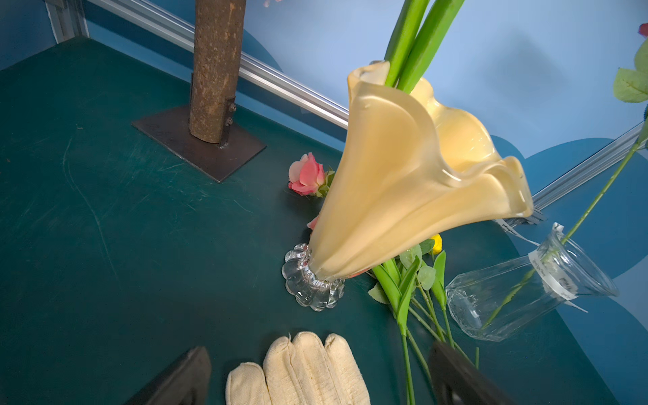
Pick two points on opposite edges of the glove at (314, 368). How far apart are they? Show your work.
Real span ≈ 12.6 cm
Edge pixels: (236, 368), (358, 368)
Span in the image = 358 − 236 = 122 px
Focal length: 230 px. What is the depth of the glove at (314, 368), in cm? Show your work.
Distance = focal length × real span ÷ span in the image = 230 × 12.6 ÷ 122 = 23.8 cm
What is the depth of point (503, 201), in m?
0.14
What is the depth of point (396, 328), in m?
0.31
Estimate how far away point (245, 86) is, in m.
0.44
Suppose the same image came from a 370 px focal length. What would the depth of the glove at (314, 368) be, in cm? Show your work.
Distance = focal length × real span ÷ span in the image = 370 × 12.6 ÷ 122 = 38.2 cm
